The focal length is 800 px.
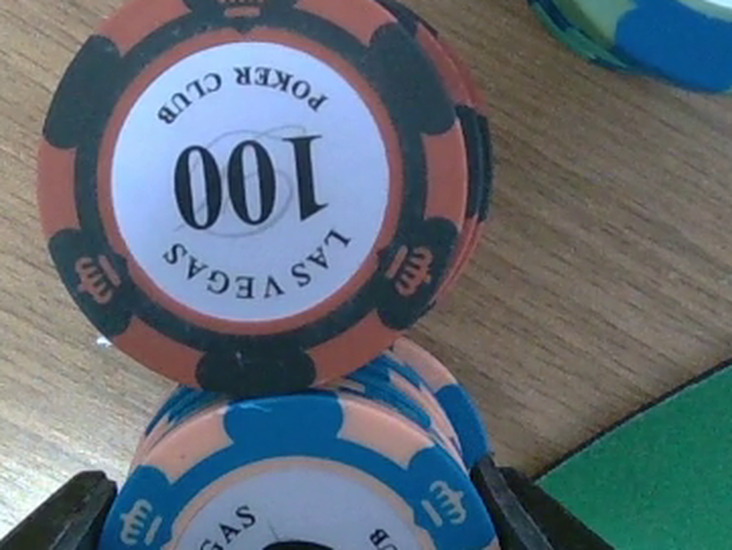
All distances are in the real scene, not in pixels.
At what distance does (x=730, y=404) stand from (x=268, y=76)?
0.276 ft

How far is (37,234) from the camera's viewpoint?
11.1 centimetres

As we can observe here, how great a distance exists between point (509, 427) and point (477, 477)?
26mm

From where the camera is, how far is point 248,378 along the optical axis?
74 mm

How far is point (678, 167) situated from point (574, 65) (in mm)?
20

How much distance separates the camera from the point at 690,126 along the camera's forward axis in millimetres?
114

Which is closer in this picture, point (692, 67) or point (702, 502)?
point (692, 67)

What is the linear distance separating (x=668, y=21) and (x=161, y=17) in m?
0.044

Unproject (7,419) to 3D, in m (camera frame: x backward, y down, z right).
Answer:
(-0.114, 0.021, -0.053)

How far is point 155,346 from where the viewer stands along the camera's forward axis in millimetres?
73

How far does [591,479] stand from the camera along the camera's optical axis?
11.7 cm

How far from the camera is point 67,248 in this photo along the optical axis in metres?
0.072

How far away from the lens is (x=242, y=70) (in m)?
0.070

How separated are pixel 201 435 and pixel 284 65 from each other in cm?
3.5

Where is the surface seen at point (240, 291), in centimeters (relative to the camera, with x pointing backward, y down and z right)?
(-7.3, 0.1, -1.2)

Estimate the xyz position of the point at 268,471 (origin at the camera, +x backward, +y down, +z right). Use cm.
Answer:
(-7.6, 1.9, -0.9)

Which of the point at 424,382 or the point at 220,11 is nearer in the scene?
the point at 220,11

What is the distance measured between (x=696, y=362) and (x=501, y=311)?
29mm

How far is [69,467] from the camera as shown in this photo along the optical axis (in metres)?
0.115

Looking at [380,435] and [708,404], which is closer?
[380,435]

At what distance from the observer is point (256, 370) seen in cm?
7.4
